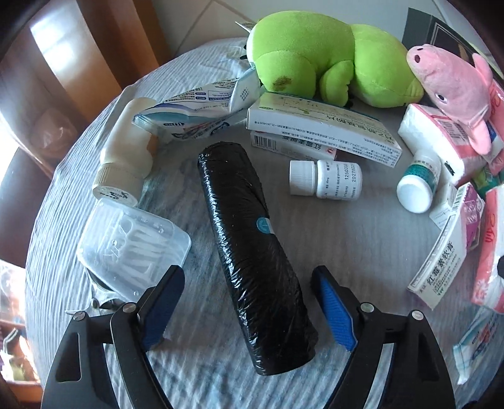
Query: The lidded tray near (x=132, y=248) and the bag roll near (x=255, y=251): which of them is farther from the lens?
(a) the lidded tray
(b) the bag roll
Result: a
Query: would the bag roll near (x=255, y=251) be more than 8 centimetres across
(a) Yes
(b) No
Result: b
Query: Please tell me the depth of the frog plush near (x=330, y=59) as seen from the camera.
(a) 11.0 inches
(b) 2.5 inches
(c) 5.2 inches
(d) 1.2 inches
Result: c
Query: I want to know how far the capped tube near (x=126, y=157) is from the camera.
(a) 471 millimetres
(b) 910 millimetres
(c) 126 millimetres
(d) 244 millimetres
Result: c
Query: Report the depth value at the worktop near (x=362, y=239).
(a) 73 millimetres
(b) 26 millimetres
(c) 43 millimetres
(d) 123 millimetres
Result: d
